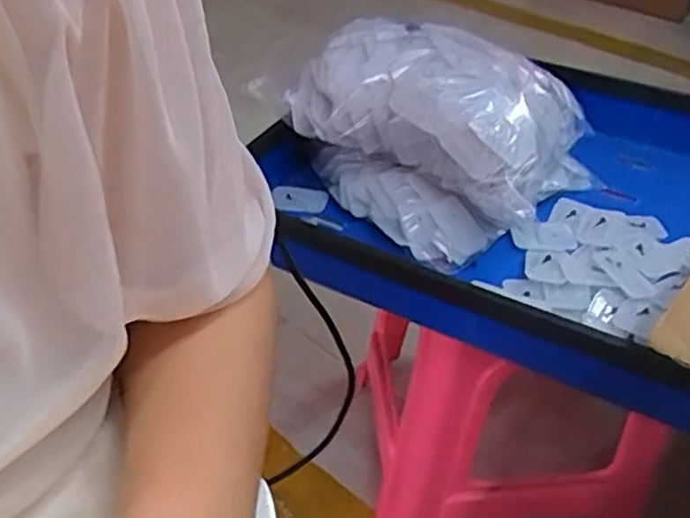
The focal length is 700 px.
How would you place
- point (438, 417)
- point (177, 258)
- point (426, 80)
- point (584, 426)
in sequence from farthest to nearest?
1. point (584, 426)
2. point (438, 417)
3. point (426, 80)
4. point (177, 258)

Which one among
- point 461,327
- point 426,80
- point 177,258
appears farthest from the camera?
point 426,80

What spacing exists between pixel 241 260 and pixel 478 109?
0.480 metres

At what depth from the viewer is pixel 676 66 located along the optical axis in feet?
7.027

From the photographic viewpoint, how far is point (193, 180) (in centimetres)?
24.8

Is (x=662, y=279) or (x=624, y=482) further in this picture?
(x=624, y=482)

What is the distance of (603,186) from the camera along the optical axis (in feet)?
2.844

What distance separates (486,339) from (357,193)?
0.812 ft

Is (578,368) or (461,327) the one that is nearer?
(578,368)

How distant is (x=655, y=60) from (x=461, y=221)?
5.744ft

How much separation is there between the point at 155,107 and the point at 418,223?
55.6 cm

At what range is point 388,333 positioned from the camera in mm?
1146

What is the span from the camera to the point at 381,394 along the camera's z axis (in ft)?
3.408

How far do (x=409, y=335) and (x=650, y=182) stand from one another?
45.0 centimetres

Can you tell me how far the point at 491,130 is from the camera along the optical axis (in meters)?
0.713

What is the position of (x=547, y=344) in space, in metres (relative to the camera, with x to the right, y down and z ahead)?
(0.173, 0.073, 0.600)

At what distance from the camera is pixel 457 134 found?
0.707 metres

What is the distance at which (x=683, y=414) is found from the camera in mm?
545

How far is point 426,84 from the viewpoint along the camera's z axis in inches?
28.64

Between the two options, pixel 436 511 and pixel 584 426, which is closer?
pixel 436 511

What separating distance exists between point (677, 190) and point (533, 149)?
0.283 metres

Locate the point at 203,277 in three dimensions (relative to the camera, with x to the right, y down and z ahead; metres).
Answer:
(-0.055, 0.007, 0.275)

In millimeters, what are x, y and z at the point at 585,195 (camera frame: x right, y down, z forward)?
(291, -76, 858)
